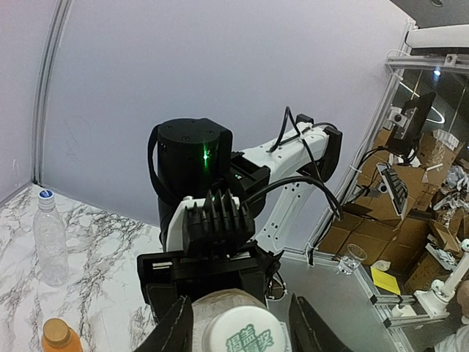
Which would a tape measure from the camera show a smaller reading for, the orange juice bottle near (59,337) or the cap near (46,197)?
the orange juice bottle
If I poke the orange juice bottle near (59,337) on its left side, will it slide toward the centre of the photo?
yes
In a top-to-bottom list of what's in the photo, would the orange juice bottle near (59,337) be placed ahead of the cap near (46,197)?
no
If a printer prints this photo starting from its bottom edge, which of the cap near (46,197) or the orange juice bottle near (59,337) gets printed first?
the orange juice bottle
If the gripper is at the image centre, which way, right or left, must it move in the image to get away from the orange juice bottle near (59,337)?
right
